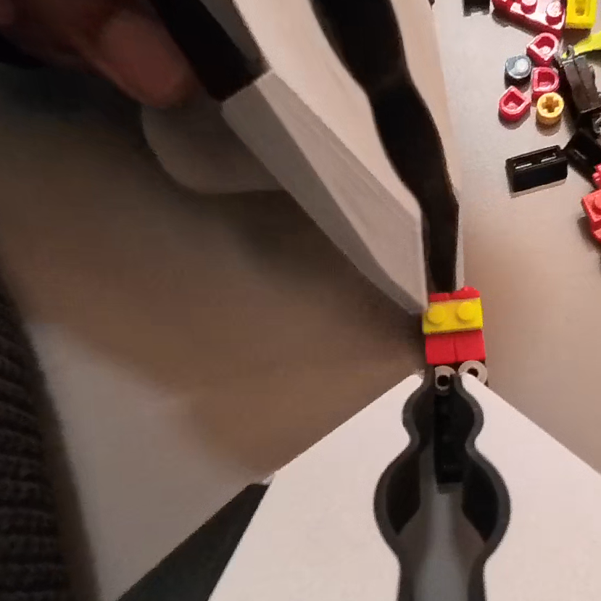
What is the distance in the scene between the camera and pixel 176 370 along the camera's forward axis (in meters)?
0.181

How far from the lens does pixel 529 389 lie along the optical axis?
0.489ft

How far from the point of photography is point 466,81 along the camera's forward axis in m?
0.183

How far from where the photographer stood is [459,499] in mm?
145

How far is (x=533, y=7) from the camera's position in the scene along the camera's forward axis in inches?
7.03
